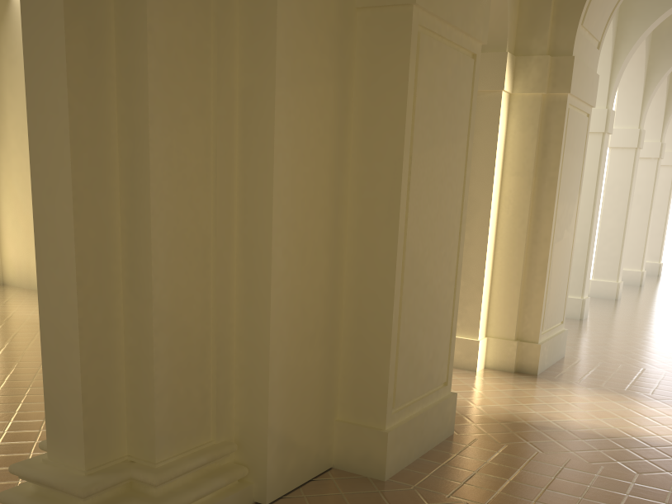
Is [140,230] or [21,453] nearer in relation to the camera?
[140,230]

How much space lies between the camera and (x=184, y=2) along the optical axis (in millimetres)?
4617

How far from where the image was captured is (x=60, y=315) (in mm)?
4416

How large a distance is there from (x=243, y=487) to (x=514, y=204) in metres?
5.89

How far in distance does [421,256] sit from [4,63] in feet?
38.3

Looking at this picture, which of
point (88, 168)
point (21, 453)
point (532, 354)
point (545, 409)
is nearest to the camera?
point (88, 168)

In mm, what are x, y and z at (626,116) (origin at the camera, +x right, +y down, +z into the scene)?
(6758, -3101, 17417)

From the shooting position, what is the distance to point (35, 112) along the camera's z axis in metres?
4.38

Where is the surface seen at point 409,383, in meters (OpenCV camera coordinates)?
(0.62, 1.10, 6.01)

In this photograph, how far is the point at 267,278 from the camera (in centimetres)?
499

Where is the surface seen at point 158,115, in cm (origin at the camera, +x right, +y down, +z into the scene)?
(-103, -78, 448)

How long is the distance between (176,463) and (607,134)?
1193 centimetres

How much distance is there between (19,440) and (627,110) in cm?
1545

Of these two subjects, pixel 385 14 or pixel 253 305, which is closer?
pixel 253 305

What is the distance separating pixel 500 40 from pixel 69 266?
664 centimetres

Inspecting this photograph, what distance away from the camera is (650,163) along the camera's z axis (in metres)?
20.7

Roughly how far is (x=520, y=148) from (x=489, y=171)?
0.52 metres

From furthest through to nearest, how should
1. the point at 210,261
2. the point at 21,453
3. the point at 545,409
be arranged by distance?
the point at 545,409
the point at 21,453
the point at 210,261

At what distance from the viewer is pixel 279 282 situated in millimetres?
5058

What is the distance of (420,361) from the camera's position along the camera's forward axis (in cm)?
618

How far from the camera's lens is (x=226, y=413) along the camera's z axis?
513 cm

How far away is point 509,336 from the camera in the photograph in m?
9.65
